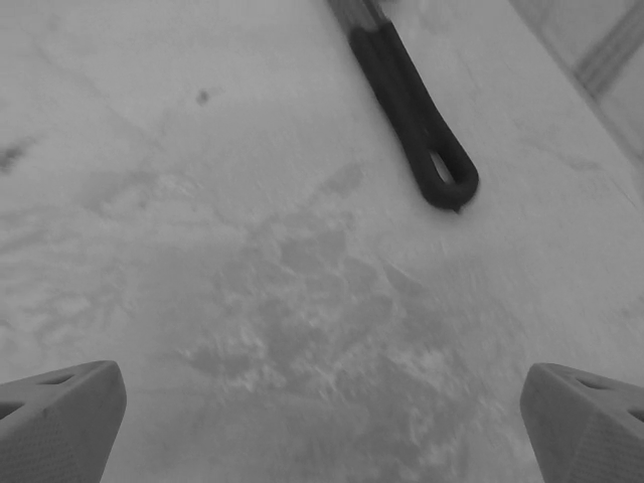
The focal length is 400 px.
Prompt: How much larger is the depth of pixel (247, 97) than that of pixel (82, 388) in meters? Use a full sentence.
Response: From the viewpoint, pixel (247, 97) is farther than pixel (82, 388) by approximately 0.129 m.

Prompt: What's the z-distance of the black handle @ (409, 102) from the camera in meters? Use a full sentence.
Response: The range from the camera to the black handle @ (409, 102) is 0.199 m.

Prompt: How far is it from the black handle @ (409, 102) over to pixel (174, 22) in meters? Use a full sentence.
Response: Going straight from the black handle @ (409, 102) to pixel (174, 22) covers 0.147 m.

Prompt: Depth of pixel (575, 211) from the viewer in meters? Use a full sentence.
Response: The distance from the camera to pixel (575, 211) is 0.196 m.

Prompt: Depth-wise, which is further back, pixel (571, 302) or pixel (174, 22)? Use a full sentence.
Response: Between pixel (174, 22) and pixel (571, 302), the one that lies farther from the camera is pixel (174, 22).

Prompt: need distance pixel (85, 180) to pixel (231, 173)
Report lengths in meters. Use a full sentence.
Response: Pixel (85, 180) and pixel (231, 173) are 0.065 m apart.

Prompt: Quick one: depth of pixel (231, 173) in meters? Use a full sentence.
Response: From where the picture was taken, pixel (231, 173) is about 0.186 m away.

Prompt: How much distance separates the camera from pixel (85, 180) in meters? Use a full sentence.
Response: The distance between the lens and pixel (85, 180) is 0.177 m.

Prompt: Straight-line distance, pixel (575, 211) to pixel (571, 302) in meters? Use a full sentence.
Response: Measured point to point, pixel (575, 211) and pixel (571, 302) are 0.051 m apart.

